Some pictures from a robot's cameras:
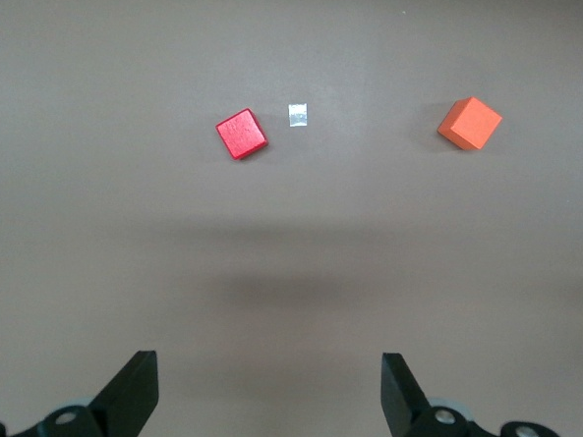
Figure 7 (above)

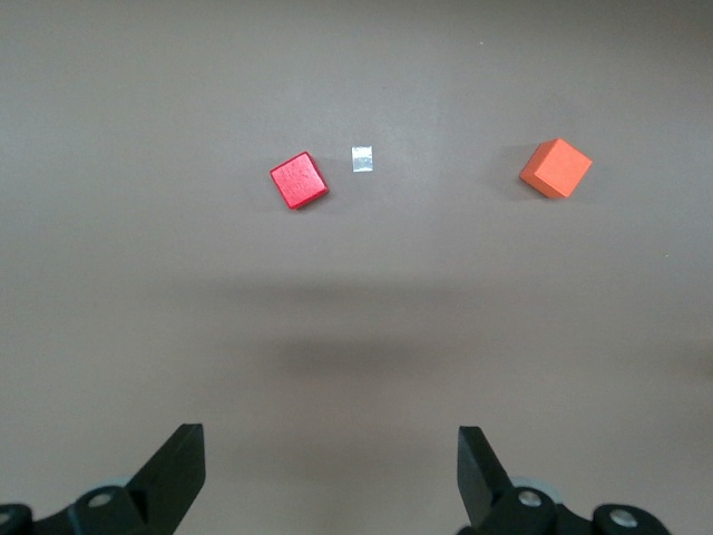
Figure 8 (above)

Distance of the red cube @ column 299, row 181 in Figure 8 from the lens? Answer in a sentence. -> The red cube @ column 299, row 181 in Figure 8 is at a depth of 486 mm.
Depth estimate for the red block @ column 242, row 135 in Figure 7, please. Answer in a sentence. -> The red block @ column 242, row 135 in Figure 7 lies at roughly 484 mm from the camera.
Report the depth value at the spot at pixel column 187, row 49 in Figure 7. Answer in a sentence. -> The spot at pixel column 187, row 49 in Figure 7 is at a depth of 512 mm.
